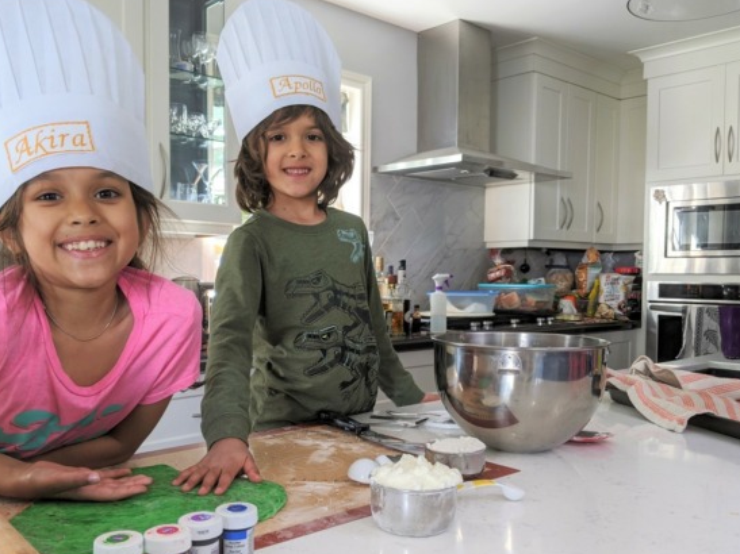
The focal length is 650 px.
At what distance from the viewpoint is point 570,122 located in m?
3.70

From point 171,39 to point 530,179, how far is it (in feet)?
6.52

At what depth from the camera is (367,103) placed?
3.10 m

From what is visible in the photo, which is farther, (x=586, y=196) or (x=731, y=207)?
(x=586, y=196)

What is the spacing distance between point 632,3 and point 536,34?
6.87 feet

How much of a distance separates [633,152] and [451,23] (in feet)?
5.17

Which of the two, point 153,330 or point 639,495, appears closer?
point 639,495

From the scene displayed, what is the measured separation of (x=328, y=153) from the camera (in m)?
1.34

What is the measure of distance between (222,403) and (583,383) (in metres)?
0.50

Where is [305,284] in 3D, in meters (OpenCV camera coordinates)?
(-0.13, 0.01, 1.24)

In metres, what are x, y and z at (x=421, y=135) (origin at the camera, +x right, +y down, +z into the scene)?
(0.26, -0.72, 3.31)

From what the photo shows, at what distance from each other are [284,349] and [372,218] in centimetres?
198

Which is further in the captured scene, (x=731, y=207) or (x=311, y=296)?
(x=731, y=207)

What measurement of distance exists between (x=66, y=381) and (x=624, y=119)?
3947 millimetres

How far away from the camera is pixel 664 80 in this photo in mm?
3577

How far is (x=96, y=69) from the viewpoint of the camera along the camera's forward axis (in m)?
0.87

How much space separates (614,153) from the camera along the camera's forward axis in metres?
4.06

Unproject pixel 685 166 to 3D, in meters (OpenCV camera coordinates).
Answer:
(1.67, -0.58, 3.51)

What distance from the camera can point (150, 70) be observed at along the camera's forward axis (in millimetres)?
2201

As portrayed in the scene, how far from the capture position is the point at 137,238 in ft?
2.88

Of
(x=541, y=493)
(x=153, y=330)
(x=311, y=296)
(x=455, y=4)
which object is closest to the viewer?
(x=541, y=493)

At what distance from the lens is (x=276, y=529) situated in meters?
0.64

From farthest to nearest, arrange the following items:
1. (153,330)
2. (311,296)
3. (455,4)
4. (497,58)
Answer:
(497,58)
(455,4)
(311,296)
(153,330)
